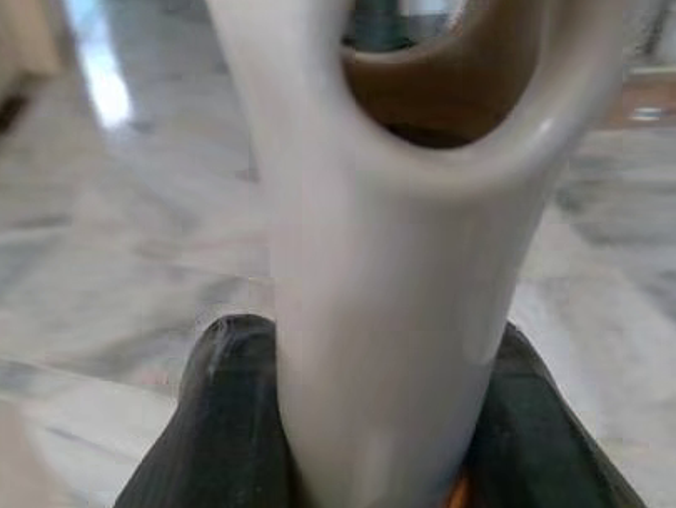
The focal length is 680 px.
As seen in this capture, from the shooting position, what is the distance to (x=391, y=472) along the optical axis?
63 mm

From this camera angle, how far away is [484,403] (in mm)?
73

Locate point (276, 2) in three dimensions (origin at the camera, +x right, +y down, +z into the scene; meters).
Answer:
(-0.006, -0.022, 0.061)

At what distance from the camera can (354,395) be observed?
0.194ft

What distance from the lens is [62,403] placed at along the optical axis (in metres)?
1.005

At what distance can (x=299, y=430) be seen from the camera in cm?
6.4

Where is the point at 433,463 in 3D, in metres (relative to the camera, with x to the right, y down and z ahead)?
(0.009, 0.020, 0.064)

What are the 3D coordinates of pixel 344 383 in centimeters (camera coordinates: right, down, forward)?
(0.1, 1.1, 5.9)

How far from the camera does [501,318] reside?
6.1cm

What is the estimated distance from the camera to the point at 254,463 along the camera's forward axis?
0.062 meters

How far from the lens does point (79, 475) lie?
35.59 inches

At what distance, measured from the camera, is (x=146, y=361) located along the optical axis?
1074mm
